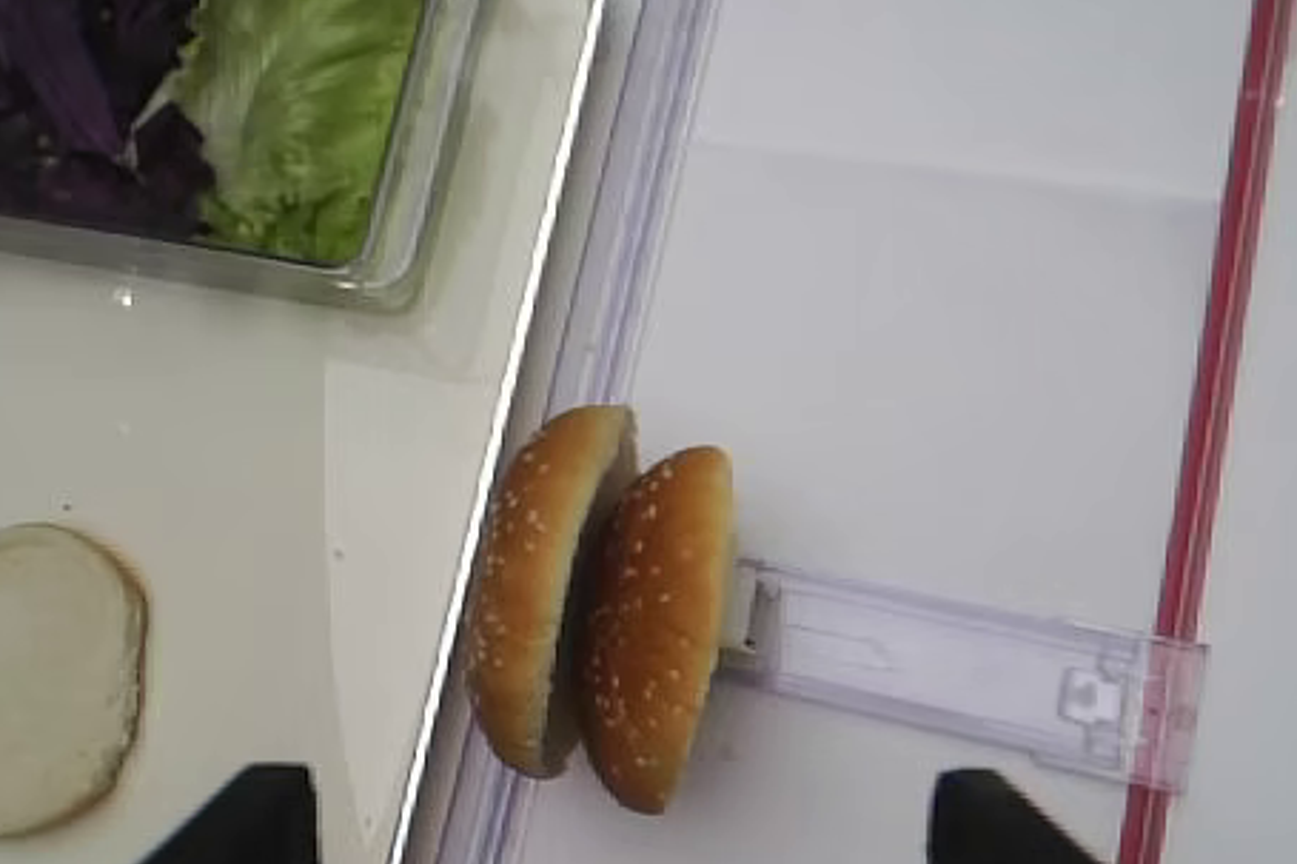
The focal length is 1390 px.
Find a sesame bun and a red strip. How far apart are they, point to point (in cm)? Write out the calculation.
Sesame bun: pixel (648, 660), depth ~ 30.8 cm
Red strip: pixel (1275, 4), depth ~ 39.5 cm
Gap in the image plane ~ 24.9 cm
Depth gap = 39.5 - 30.8 = 8.7 cm
Total distance = sqrt(gap in the image plane**2 + depth gap**2) = sqrt(24.9**2 + 8.7**2) = 26.4 cm
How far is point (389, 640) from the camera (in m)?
0.402
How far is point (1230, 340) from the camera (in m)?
0.377
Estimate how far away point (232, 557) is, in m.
0.416
